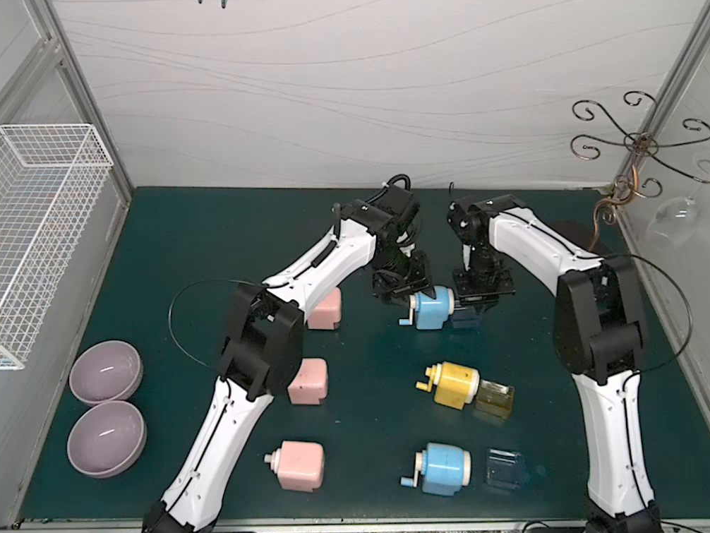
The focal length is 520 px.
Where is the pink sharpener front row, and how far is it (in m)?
(299, 465), 0.772 m
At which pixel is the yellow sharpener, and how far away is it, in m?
(454, 385), 0.851 m
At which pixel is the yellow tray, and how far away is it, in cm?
(495, 401), 90.7 cm
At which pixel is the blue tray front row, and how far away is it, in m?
(505, 469), 0.837 m
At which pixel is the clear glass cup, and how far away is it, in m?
(675, 221), 0.886 m
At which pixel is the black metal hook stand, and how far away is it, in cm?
(644, 147), 86.4 cm
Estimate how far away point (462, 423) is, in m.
0.887
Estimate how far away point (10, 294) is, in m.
0.581
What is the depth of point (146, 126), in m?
1.107
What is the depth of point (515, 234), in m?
0.720
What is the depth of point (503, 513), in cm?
80.4
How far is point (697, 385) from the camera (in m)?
0.979
